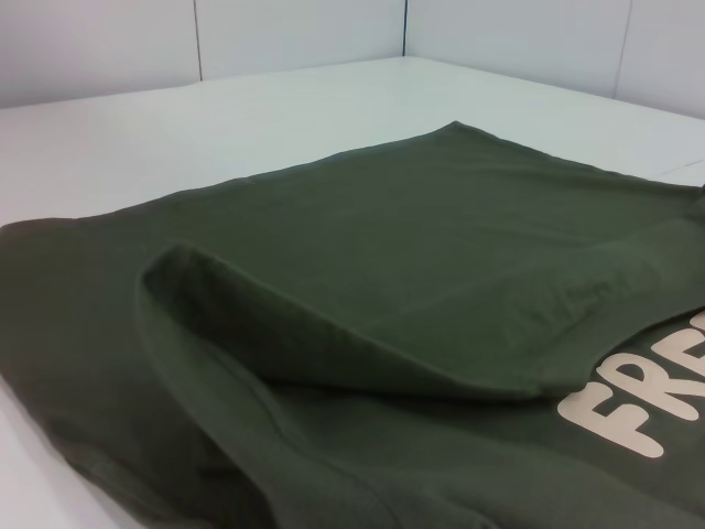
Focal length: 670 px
### camera to the spot at pixel (588, 200) distance pls
Reply in plain English.
Seen from the camera, the spot at pixel (588, 200) lies at a depth of 542 millimetres.

### Distance from the shirt at (419, 243) to the letters at (651, 402)? Reply in plain English.
The actual distance between the letters at (651, 402) and the shirt at (419, 243) is close to 197 millimetres.

### what is the distance from camera to the shirt at (419, 243) minus the distance to the spot at pixel (131, 472)
Reply in plain English.
The depth offset of the shirt at (419, 243) relative to the spot at pixel (131, 472) is 202 millimetres.

### How far away from the viewer does the spot at pixel (470, 261) sit? Reply in plain English.
From the lens, the spot at pixel (470, 261) is about 441 millimetres away.

### Please determine how far apart the spot at pixel (588, 200) and the spot at pixel (562, 310) are. Reply in plain English.
From the spot at pixel (588, 200) to the spot at pixel (562, 310) it is 193 millimetres.

### what is distance of the letters at (651, 402) to the camera
Reply in plain English.
The letters at (651, 402) have a depth from the camera of 310 millimetres.

### Order the spot at pixel (535, 135) and the spot at pixel (237, 354) by distance to the camera: which is closest? Reply in plain English.
Between the spot at pixel (237, 354) and the spot at pixel (535, 135), the nearer to the camera turns out to be the spot at pixel (237, 354).

